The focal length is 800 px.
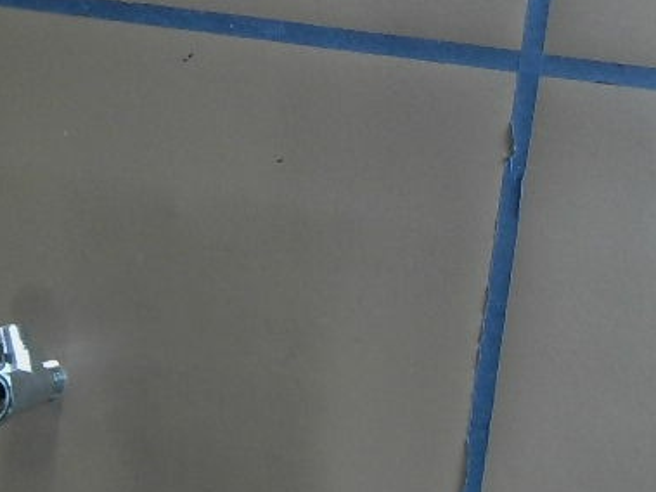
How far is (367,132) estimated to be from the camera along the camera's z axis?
0.376 m

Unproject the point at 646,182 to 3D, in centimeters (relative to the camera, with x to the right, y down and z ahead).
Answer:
(14.8, -2.9, 36.3)

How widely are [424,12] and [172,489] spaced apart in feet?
0.827

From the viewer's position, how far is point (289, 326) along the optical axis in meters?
0.375

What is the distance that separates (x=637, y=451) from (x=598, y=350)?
0.050 meters

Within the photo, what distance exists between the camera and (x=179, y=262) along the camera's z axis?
0.381 metres

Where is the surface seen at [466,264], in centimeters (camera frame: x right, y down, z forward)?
(6.5, 0.8, 36.9)

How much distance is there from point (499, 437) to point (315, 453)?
0.282ft

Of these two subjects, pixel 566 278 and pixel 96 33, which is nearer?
pixel 566 278

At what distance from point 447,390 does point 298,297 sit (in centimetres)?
8.2

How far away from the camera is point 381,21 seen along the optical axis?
37.7 cm

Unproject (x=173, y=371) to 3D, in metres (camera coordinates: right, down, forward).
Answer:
(-0.072, 0.059, 0.380)

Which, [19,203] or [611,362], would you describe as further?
[19,203]

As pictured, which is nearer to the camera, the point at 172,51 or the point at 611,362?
the point at 611,362

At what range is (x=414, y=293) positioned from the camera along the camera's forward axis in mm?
371

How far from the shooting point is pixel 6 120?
0.391m

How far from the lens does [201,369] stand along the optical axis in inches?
14.90

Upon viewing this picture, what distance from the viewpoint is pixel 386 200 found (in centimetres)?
37.4

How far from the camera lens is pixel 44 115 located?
390 millimetres

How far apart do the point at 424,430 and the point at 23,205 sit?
0.216 meters

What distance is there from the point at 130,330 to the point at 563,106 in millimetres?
228
